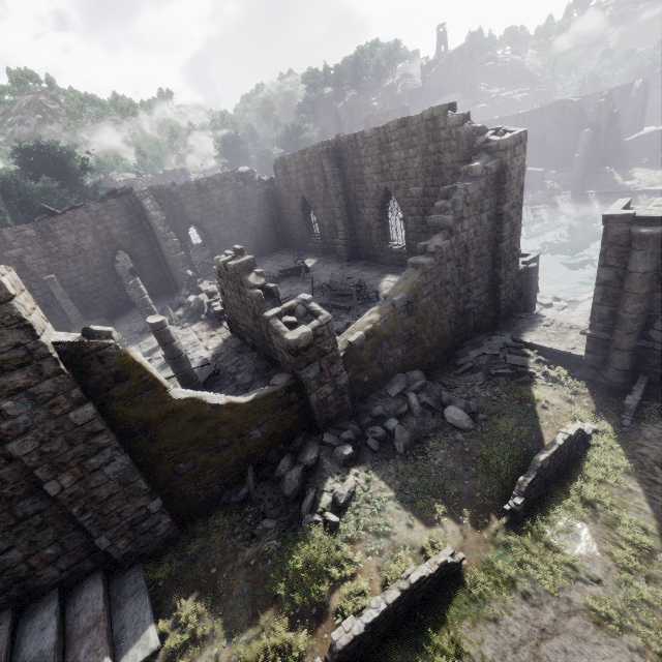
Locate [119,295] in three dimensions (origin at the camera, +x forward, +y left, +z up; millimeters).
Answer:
(23234, 14848, 2505)

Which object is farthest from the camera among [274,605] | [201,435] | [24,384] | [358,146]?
[358,146]

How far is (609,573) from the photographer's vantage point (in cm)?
603

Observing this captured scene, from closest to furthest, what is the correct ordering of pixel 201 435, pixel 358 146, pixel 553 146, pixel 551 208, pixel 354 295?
pixel 201 435 → pixel 354 295 → pixel 358 146 → pixel 551 208 → pixel 553 146

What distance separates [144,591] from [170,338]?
6.06 metres

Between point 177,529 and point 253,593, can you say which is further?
point 177,529

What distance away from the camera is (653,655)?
16.6ft

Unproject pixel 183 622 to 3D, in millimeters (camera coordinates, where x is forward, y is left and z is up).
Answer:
(6531, 2908, -5745)

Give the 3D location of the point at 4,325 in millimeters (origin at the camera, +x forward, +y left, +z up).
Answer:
(5359, 5284, 92)

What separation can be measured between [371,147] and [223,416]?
14.7 m

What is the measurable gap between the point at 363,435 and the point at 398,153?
12712mm

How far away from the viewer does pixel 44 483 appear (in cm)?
627

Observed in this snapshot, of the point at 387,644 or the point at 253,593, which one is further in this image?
the point at 253,593

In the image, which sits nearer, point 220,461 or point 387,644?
point 387,644

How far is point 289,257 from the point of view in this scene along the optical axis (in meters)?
26.0

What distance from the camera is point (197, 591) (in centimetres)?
711

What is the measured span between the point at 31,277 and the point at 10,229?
2.87m

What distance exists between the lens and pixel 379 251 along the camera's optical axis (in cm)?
1942

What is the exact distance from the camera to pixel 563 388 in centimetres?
1127

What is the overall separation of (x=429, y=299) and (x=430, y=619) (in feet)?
29.0

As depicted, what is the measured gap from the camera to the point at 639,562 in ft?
20.1

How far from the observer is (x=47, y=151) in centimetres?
3828

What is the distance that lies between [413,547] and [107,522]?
6610 mm
